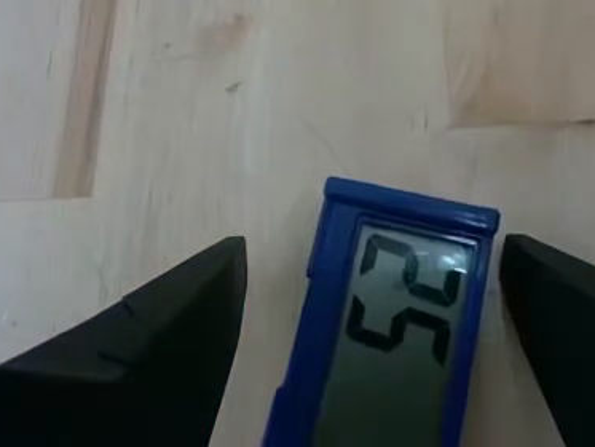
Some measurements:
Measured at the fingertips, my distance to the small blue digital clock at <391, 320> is 21 millimeters.
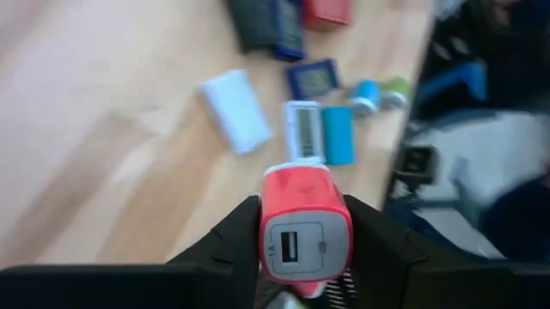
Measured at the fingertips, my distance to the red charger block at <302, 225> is 29 millimeters.
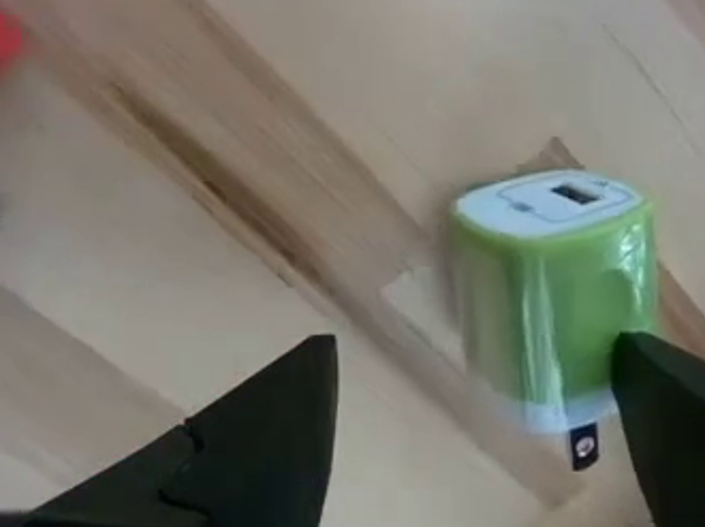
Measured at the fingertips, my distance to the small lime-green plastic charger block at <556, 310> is 13 millimeters.
